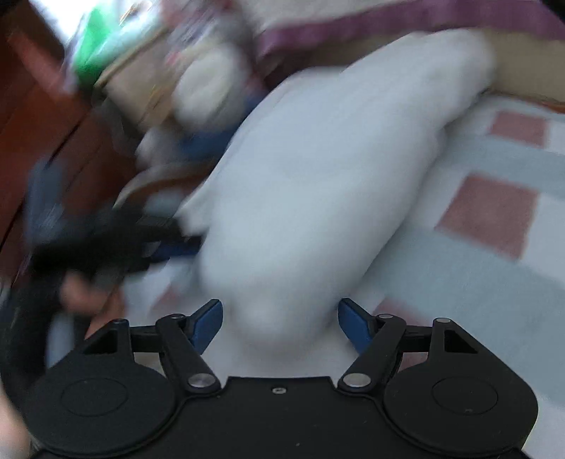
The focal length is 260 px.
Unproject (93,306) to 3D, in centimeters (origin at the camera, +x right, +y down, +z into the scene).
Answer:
(-14.8, 4.8, 17.1)

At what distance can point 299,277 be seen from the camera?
15.9cm

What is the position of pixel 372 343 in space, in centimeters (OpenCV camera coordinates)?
(2.9, 3.0, 7.6)

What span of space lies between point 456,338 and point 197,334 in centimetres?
9.9

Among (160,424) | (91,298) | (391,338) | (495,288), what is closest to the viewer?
(160,424)

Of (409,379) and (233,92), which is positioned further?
(233,92)

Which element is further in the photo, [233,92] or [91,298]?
[233,92]

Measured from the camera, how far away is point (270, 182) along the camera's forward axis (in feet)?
0.671

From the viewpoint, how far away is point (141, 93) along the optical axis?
1.677 ft

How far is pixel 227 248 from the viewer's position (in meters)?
0.193

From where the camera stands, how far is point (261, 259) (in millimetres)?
170

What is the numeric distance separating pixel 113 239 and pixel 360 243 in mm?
174

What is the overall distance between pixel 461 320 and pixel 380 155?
0.123 meters

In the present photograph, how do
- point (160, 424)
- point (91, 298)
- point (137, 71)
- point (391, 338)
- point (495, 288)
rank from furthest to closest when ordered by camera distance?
point (137, 71) > point (91, 298) > point (495, 288) > point (391, 338) > point (160, 424)

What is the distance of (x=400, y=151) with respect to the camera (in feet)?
0.550

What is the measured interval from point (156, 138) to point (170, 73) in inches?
5.73

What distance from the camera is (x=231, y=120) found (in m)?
0.364

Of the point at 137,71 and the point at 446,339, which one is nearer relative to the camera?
the point at 446,339

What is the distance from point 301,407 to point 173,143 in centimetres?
48.0

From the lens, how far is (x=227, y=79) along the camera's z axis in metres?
0.339

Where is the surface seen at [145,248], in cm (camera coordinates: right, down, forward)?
(-10.5, 0.1, 19.1)

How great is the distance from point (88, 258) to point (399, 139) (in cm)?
24.9

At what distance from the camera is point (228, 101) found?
1.124 feet
